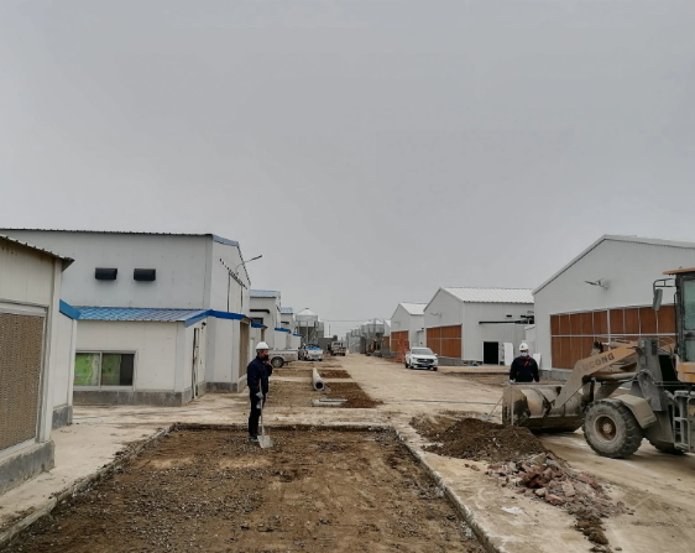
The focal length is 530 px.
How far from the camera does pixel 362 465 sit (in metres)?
9.47

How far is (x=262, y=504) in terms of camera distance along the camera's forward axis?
7126mm

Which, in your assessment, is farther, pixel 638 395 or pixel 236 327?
pixel 236 327

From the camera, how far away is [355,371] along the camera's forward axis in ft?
123

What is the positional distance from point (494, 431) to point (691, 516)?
13.7 ft

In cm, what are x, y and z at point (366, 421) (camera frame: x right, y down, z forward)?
(51, 386, 1421)

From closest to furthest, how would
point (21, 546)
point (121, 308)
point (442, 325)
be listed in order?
point (21, 546), point (121, 308), point (442, 325)

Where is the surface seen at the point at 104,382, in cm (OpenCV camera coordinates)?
(-757, 332, 1646)

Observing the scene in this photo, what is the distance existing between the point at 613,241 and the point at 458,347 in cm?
2370

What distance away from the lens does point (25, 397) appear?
758 centimetres

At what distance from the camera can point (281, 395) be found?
2065 centimetres

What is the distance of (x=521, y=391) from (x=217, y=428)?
285 inches

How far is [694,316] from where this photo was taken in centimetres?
945

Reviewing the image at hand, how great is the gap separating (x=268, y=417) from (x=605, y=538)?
1002cm

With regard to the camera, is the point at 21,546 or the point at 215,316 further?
the point at 215,316

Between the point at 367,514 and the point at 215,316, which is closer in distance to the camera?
the point at 367,514

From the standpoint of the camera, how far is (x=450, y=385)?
1078 inches

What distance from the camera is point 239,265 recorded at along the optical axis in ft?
85.9

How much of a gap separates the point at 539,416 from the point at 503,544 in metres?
7.02

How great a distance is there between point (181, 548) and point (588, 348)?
2618cm

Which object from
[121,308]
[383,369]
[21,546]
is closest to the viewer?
[21,546]

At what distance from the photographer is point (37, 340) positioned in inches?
310

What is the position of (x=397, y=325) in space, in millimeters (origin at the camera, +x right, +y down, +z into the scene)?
(6920, 6883, 73981)
